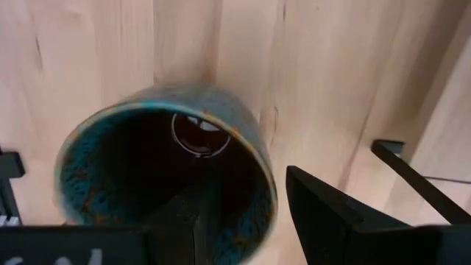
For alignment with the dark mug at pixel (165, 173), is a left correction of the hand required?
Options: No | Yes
Yes

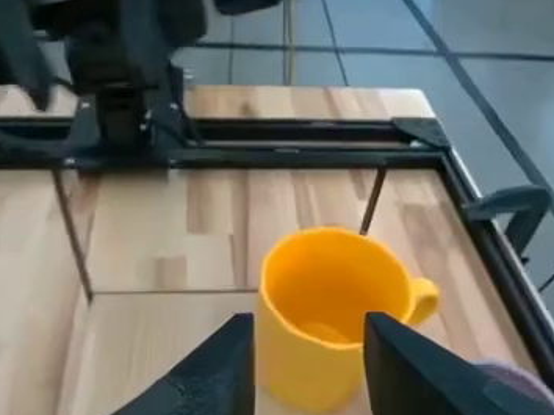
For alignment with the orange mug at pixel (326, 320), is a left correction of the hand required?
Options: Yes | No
No

